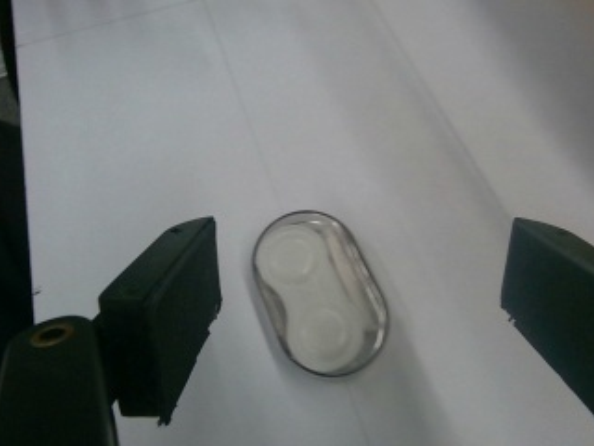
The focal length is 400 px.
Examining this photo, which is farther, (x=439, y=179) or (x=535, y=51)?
(x=535, y=51)

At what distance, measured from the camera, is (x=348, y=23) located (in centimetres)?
22.7

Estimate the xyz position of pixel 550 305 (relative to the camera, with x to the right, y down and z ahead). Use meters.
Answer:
(0.053, 0.017, 0.080)

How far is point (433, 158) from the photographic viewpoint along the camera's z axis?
0.189m

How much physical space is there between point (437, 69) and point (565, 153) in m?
0.077

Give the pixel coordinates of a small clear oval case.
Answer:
(320, 294)

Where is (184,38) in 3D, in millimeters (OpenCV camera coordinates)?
(-63, -104, 230)

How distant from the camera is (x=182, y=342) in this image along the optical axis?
0.080 meters

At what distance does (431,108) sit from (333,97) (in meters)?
0.050

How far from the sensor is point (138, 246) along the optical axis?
181 millimetres

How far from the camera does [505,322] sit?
0.156m

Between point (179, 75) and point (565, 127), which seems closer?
point (565, 127)

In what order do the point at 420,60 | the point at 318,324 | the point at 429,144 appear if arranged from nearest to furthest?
the point at 318,324 → the point at 429,144 → the point at 420,60

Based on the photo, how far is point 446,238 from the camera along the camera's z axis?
0.566ft

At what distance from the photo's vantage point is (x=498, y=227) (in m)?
0.172

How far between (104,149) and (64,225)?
0.042 m

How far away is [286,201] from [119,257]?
0.077m

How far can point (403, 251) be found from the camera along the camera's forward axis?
0.172m
